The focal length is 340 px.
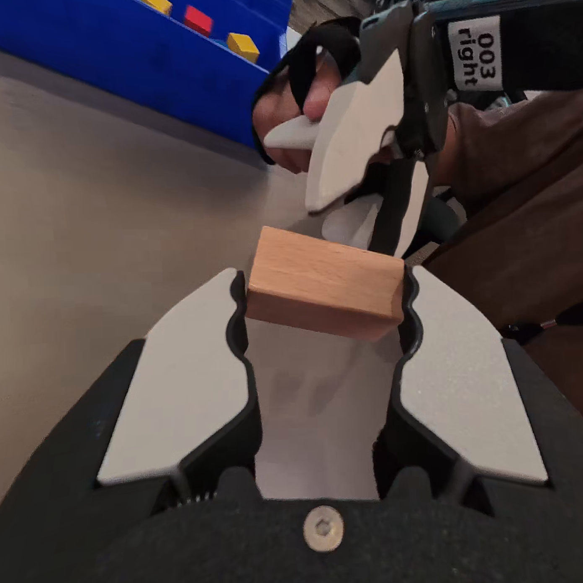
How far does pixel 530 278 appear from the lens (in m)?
0.36

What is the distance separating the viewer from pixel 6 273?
0.856ft

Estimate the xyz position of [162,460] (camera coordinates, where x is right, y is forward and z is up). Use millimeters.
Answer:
(-23, 65, -31)

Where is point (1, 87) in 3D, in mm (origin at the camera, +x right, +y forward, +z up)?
(-239, 316, 171)

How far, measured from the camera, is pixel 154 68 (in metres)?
0.33

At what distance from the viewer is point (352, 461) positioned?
32.0 centimetres

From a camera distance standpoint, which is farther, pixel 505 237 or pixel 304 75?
pixel 505 237

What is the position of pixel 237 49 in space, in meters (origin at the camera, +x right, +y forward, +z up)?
(-0.065, 0.446, 0.311)

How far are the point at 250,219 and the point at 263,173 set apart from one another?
0.252 ft

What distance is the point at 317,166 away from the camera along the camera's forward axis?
128 mm

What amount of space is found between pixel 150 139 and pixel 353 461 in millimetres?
380

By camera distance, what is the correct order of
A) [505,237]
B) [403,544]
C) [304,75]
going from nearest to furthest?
1. [403,544]
2. [304,75]
3. [505,237]

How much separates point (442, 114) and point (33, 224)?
0.30 meters

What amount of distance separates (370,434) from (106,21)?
437mm

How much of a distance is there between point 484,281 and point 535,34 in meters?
0.32

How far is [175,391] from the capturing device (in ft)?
0.26

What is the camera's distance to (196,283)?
12.68 inches

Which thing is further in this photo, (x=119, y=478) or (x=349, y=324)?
(x=349, y=324)

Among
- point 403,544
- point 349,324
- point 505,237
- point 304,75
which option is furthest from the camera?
point 505,237

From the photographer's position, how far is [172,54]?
0.32m

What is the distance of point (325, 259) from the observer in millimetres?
126

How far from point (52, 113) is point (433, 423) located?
398mm
